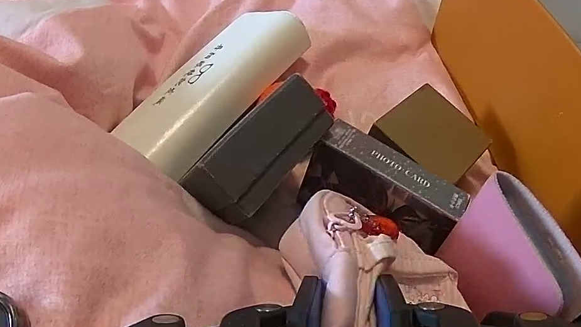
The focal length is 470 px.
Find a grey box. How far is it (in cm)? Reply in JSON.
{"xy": [264, 146], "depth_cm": 21.7}
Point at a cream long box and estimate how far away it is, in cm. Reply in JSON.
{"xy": [220, 83], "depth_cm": 28.1}
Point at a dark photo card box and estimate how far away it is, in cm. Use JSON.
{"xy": [389, 178], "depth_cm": 23.5}
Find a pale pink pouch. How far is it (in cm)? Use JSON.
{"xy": [352, 260], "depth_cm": 14.8}
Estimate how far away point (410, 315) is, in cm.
11.2
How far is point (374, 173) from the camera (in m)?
0.237
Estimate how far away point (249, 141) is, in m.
0.213
